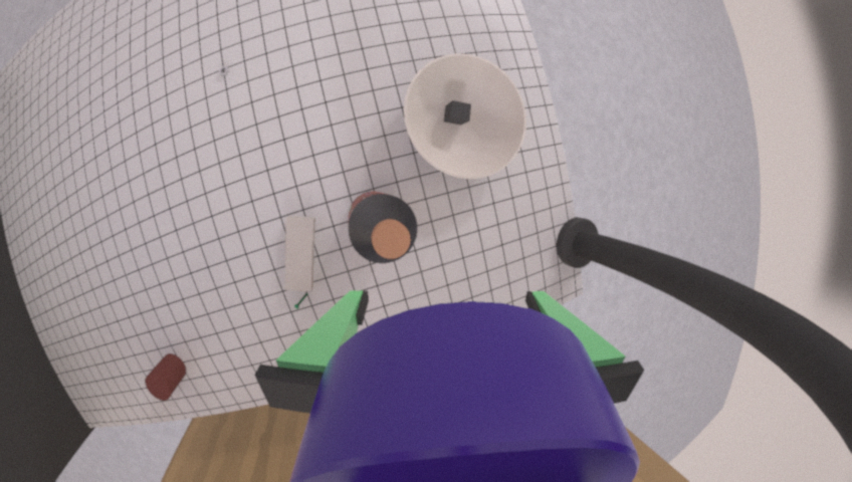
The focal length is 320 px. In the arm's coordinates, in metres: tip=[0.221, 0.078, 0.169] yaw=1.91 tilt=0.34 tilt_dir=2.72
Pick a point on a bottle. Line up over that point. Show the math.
Bottle: at (386, 232)
Where the gripper would land: (403, 246)
Offset right in the image ≈ -0.014 m
Offset up in the image ≈ 0.011 m
Image right, in the arm's axes = (cos(yaw), sin(yaw)) = (cos(1.91), sin(1.91)) = (-0.333, 0.943)
Image up, in the arm's axes = (-sin(yaw), cos(yaw)) = (-0.943, -0.333)
Move = offset right × image right + offset up × image up = -0.014 × (-0.333, 0.943) + 0.011 × (-0.943, -0.333) = (-0.006, -0.017) m
Goal = tip + move = (0.221, 0.078) + (-0.006, -0.017) = (0.215, 0.061) m
Distance to move = √((-0.006)² + (-0.017)²) = 0.018 m
Lined up before the move (within 0.02 m)? 0.018 < 0.02, so yes
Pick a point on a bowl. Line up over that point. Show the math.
Bowl: at (488, 115)
Where the gripper would land: (403, 246)
Offset right in the image ≈ 0.160 m
Offset up in the image ≈ 0.155 m
Image right, in the arm's axes = (cos(yaw), sin(yaw)) = (cos(1.91), sin(1.91)) = (-0.333, 0.943)
Image up, in the arm's axes = (-sin(yaw), cos(yaw)) = (-0.943, -0.333)
Move = offset right × image right + offset up × image up = 0.160 × (-0.333, 0.943) + 0.155 × (-0.943, -0.333) = (-0.199, 0.099) m
Goal = tip + move = (0.221, 0.078) + (-0.199, 0.099) = (0.022, 0.177) m
Distance to move = √((-0.199)² + 0.099²) = 0.222 m
Lined up before the move (within 0.02 m)? 0.222 ≥ 0.02, so no
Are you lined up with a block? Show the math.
Block: at (299, 253)
Where the gripper would land: (403, 246)
Offset right in the image ≈ -0.112 m
Offset up in the image ≈ -0.040 m
Image right, in the arm's axes = (cos(yaw), sin(yaw)) = (cos(1.91), sin(1.91)) = (-0.333, 0.943)
Image up, in the arm's axes = (-sin(yaw), cos(yaw)) = (-0.943, -0.333)
Move = offset right × image right + offset up × image up = -0.112 × (-0.333, 0.943) + (-0.040) × (-0.943, -0.333) = (0.075, -0.092) m
Goal = tip + move = (0.221, 0.078) + (0.075, -0.092) = (0.296, -0.014) m
Distance to move = √(0.075² + (-0.092)²) = 0.119 m
Lined up (within 0.02 m)? 0.119 ≥ 0.02, so no
